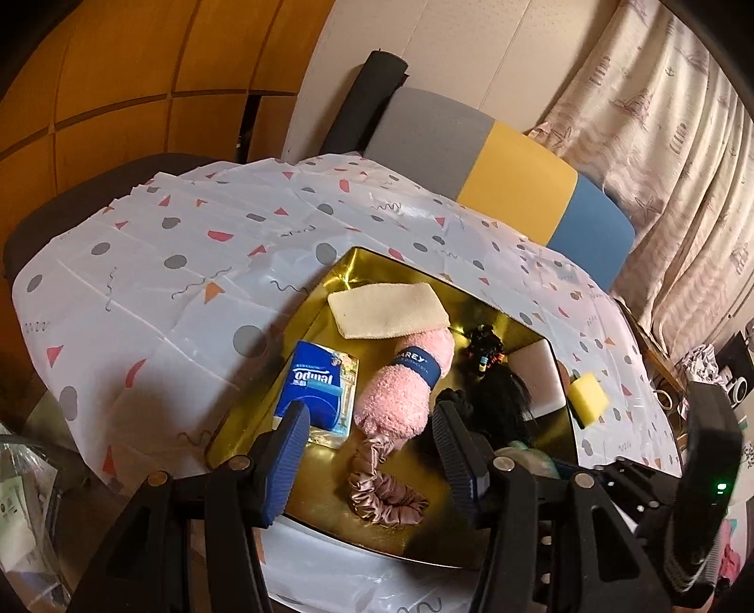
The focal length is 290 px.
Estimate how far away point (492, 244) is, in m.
0.66
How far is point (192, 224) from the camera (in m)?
0.33
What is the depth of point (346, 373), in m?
0.22
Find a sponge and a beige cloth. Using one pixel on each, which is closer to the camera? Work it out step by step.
Sponge: pixel (587, 396), depth: about 32.9 cm
Beige cloth: pixel (378, 309), depth: about 27.8 cm
Depths: 27.8 < 32.9
Answer: beige cloth
